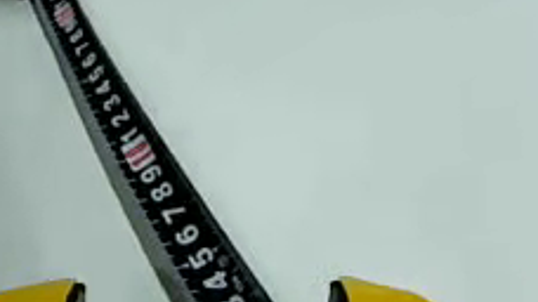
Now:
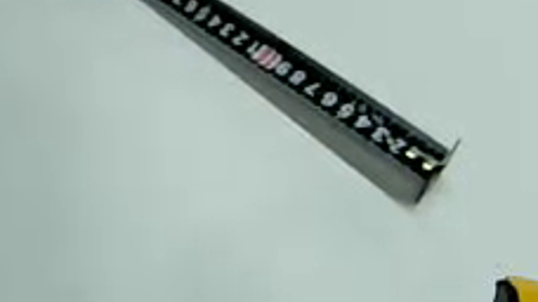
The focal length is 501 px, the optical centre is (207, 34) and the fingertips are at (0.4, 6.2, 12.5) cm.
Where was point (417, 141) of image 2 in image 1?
out of view
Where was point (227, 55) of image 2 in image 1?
[99, 139]
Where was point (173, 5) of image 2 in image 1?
[72, 56]
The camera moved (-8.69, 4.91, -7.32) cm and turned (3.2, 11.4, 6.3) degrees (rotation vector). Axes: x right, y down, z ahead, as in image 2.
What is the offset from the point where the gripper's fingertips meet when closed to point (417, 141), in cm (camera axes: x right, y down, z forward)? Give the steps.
Match in image 1: out of view, so can't triangulate
Depth by eye: about 20.4 cm
Right of the camera: about 9.3 cm
Down from the camera: about 4.7 cm
From the fingertips = (right, down, depth) - fingertips = (9.3, 4.7, 20.4) - (0.4, 6.2, 12.5) = (8.9, -1.5, 7.9) cm
Is that point where the fingertips would close? no
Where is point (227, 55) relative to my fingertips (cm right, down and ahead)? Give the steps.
Match in image 1: (99, 139)
Lens distortion: small
Without the rotation = (99, 139) rotated by (-3.2, -11.4, -6.3) degrees = (1, 194)
Parallax in x = 1 - 227 = -226 px
Pixels from centre = 1 - 207 = -206 px
Depth = (focal length * move right - pixels from centre * move ahead) / parallax = (501 * (-8.69) - (-206) * (-7.32)) / (-226) = (-4353.69 - 1507.92) / (-226) = -5861.61 / (-226) = 25.9 cm
Right of the camera = (x - centre x) * depth / focal length = (227 - 207) * 25.9 / 501 = 1.0 cm
Down from the camera = (y - centre y) * depth / focal length = (55 - 34) * 25.9 / 501 = 1.1 cm
From the fingertips = (right, down, depth) - fingertips = (1.0, 1.1, 25.9) - (0.4, 6.2, 12.5) = (0.6, -5.1, 13.4) cm
Is that point where the fingertips would close? no
